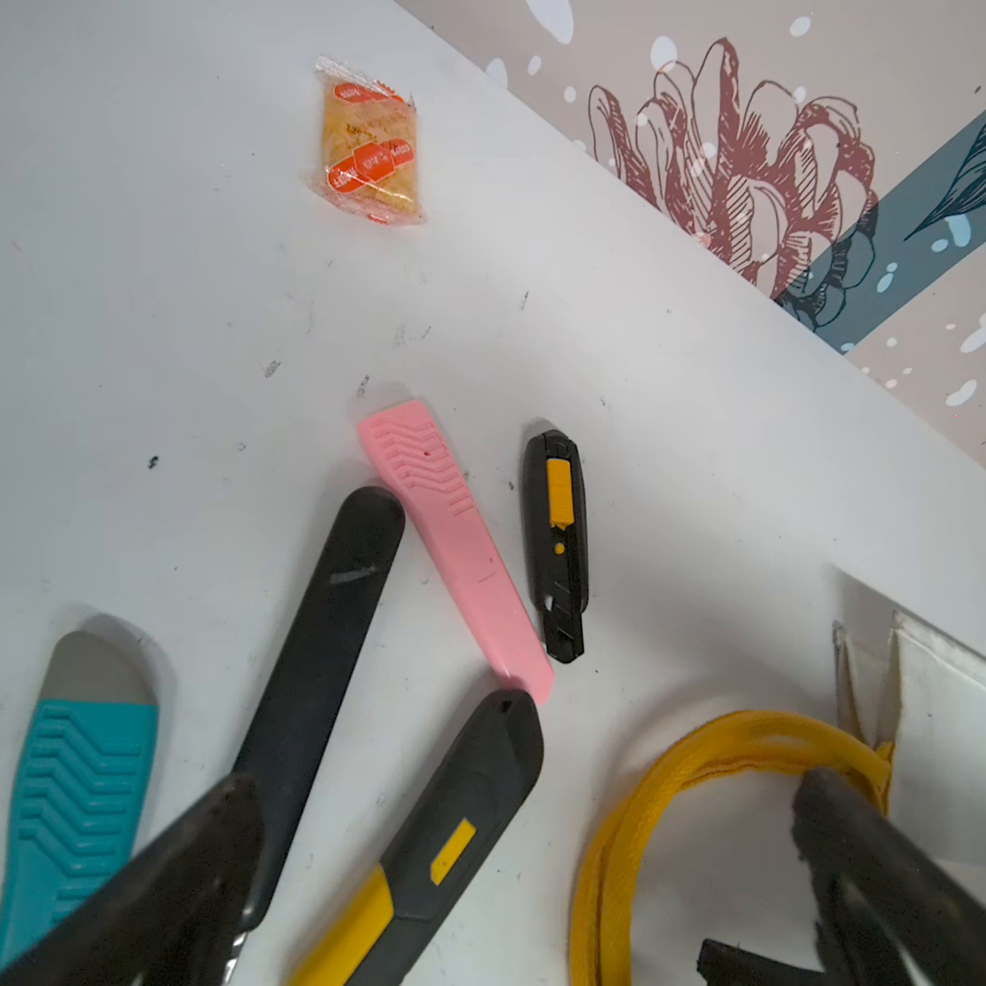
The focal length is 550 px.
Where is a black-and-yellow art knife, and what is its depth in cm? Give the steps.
Position in the image: (454, 820)
Edges: (398, 831), (471, 881)
Size in pixels = √((471 − 398)² + (881 − 831)²) = 88 px
True size ≈ 3.1 cm
Distance from the camera = focal length × true size / size in pixels = 550 × 3.1 / 88 = 19.4 cm
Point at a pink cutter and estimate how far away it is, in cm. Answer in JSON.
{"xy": [454, 531], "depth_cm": 24.9}
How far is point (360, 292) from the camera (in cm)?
28.1
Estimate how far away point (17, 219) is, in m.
0.221
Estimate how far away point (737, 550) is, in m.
0.342
